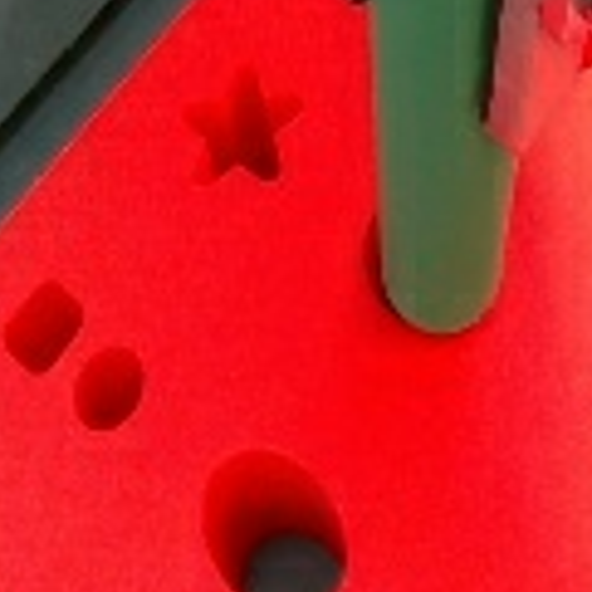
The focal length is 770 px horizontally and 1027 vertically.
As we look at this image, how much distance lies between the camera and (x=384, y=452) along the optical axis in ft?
0.621

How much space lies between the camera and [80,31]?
1.084 ft

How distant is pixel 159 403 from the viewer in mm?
203

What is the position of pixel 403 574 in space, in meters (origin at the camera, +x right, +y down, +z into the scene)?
(0.025, 0.047, 0.178)

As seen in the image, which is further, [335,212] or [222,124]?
[222,124]

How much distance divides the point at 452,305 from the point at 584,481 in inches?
1.74

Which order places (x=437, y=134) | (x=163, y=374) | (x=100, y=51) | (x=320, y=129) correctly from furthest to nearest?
(x=100, y=51), (x=320, y=129), (x=163, y=374), (x=437, y=134)

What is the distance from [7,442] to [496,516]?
4.77 inches

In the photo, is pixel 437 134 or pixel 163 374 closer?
pixel 437 134

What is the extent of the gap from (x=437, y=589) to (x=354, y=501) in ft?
0.081

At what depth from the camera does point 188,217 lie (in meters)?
0.224

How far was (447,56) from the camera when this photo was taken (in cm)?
13.0

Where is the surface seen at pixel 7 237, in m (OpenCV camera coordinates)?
(-0.081, -0.013, 0.230)

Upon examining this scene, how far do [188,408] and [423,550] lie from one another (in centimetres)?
6.4

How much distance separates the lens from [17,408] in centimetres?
20.9

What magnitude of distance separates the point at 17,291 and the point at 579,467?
0.503 feet

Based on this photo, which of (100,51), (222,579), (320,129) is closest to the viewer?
(222,579)

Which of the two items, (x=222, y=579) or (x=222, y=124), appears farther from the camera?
(x=222, y=124)

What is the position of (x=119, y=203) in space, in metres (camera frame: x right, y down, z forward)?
(-0.050, -0.021, 0.229)

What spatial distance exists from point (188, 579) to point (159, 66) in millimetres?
123

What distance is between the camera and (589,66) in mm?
234

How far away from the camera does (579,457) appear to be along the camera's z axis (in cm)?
18.1

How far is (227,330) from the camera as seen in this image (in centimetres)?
20.9
